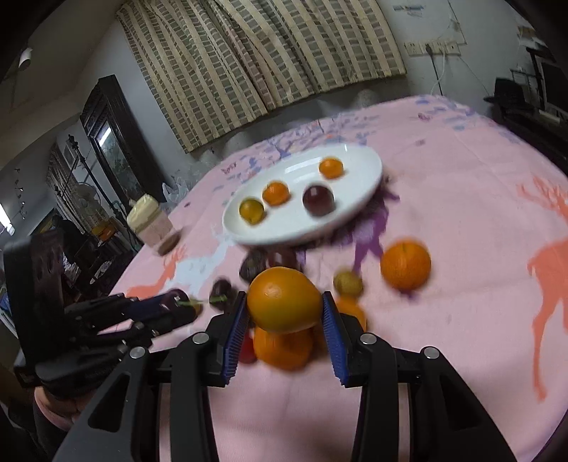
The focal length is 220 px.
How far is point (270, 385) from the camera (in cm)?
14.6
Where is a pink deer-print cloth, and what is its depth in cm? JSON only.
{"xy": [470, 189], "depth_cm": 19.2}
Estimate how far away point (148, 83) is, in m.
0.976
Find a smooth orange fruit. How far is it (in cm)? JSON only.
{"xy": [405, 263], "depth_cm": 14.6}
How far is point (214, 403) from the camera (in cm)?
14.6
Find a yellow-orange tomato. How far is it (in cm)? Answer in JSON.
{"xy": [277, 193], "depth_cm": 33.1}
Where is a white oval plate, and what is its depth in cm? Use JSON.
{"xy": [288, 223], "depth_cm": 29.6}
